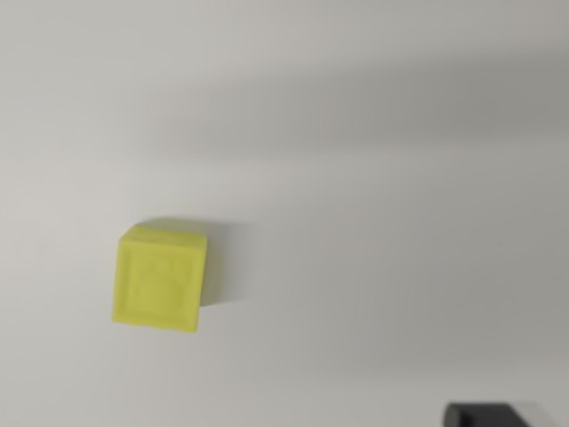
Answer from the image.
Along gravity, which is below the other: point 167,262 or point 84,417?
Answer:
point 84,417
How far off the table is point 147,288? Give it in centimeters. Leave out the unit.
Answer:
4.5
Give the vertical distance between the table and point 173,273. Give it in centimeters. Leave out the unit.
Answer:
4.5
